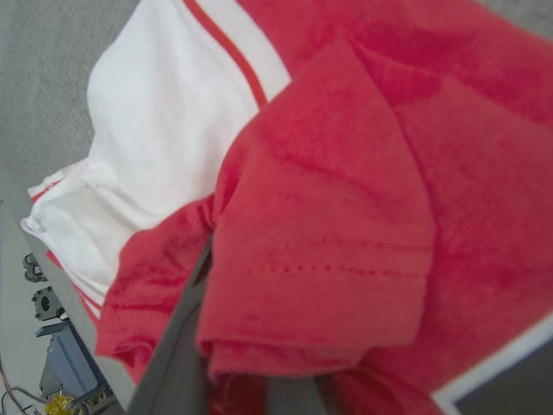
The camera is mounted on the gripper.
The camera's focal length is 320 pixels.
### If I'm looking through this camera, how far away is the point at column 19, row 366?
Close to 741 mm.

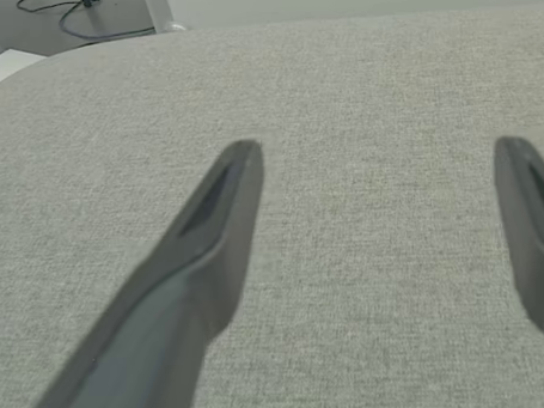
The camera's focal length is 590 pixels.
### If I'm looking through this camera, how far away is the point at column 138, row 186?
Close to 293 mm.

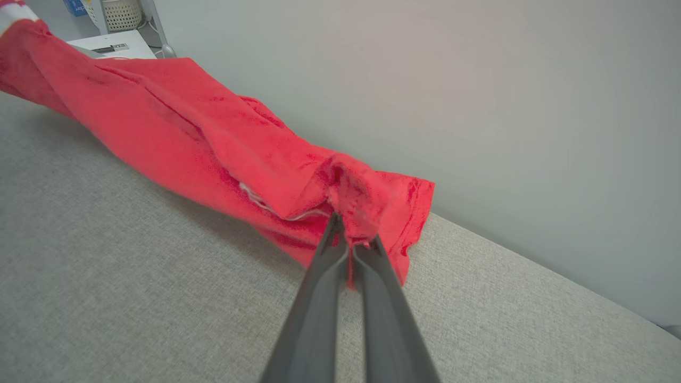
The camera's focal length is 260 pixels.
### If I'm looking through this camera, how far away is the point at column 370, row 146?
Close to 411 mm.

